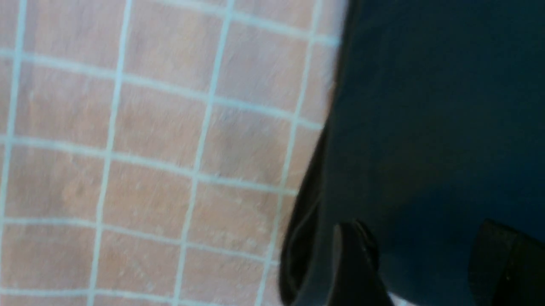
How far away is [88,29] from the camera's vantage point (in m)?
0.190

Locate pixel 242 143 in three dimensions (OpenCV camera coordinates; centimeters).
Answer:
(-1.7, -0.8, 20.8)

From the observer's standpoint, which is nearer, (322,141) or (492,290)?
(492,290)

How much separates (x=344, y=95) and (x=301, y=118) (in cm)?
2.5

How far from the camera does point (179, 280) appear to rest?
22.8 centimetres

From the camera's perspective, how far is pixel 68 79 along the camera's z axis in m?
0.196

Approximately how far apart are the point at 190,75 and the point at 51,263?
133 mm

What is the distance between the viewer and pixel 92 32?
191 millimetres

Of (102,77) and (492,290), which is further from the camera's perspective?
(102,77)

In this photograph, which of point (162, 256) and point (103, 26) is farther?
point (162, 256)

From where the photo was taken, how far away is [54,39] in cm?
19.0

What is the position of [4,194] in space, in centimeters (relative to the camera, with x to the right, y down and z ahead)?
(-14.4, 2.0, 20.6)

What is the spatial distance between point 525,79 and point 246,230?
0.159 meters

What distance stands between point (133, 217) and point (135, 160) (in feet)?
0.109

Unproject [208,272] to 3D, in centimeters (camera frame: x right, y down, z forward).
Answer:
(-3.8, 6.8, 22.7)

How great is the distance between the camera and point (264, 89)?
0.202 metres

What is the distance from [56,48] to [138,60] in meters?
0.040

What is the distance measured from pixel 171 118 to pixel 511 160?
0.165 metres

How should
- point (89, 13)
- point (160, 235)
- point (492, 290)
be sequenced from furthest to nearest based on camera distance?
point (160, 235) > point (89, 13) > point (492, 290)

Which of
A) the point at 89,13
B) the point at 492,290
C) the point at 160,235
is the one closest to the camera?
the point at 492,290

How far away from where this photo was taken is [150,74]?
0.646 feet

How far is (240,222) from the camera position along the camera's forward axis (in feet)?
0.719

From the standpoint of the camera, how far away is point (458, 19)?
0.605ft
